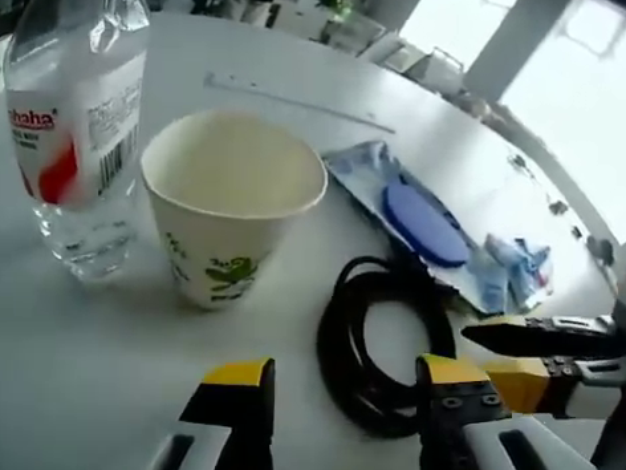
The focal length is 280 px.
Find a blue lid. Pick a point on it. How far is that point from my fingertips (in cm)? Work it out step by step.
Where the fingertips would meet: pixel (332, 349), depth ≈ 12.4 cm
Blue lid: pixel (417, 213), depth ≈ 26.5 cm
Ahead = object depth - fingertip depth = 26.5 - 12.4 = 14.1 cm
Right of the fingertips ≈ 8.0 cm
Down from the fingertips ≈ -7.8 cm
Straight-line distance = √(ahead² + right² + down²) = √(14.1² + 8.0² + (-7.8)²) = 18.0 cm
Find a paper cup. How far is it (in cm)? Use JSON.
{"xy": [231, 198], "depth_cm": 13.7}
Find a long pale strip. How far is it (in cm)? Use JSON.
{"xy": [297, 100], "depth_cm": 35.4}
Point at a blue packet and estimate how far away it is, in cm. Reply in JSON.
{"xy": [516, 264], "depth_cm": 27.4}
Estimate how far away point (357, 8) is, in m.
3.850
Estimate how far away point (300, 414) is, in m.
0.122
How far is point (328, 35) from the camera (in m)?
2.446
